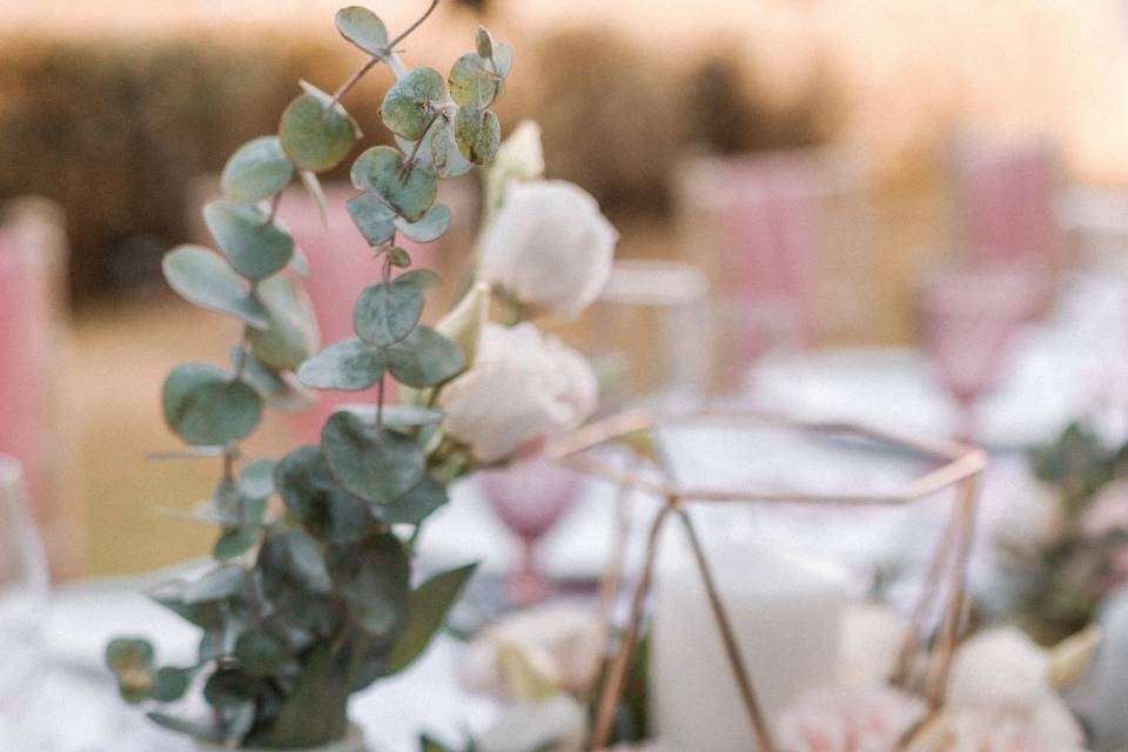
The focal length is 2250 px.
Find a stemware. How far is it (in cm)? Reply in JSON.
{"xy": [973, 327], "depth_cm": 153.5}
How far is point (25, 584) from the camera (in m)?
1.002
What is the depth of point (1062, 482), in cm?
116.5
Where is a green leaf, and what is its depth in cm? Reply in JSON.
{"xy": [427, 615], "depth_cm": 87.0}
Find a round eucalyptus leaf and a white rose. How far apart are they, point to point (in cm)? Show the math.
Round eucalyptus leaf: pixel (212, 283), depth ~ 83.4 cm
White rose: pixel (517, 393), depth ~ 82.6 cm
Difference across the image ~ 12.0 cm
Depth difference = 83.4 - 82.6 = 0.8 cm
Straight-line distance = sqrt(difference across the image**2 + depth difference**2) = sqrt(12.0**2 + 0.8**2) = 12.0 cm
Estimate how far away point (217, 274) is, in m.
0.838
